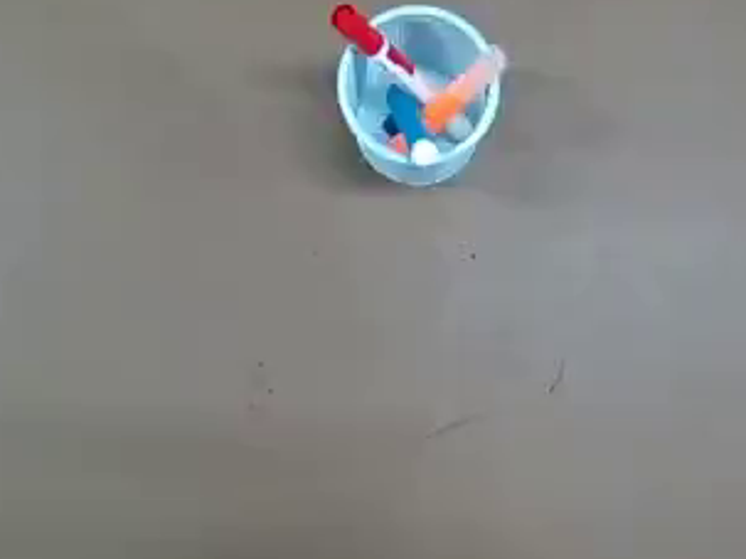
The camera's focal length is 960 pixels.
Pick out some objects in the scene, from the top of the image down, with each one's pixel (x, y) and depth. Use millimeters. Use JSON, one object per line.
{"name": "red marker", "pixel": [348, 20], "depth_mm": 506}
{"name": "light blue cup", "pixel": [441, 43], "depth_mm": 559}
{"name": "orange marker", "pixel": [464, 89], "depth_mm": 542}
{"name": "blue marker", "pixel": [405, 109], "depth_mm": 569}

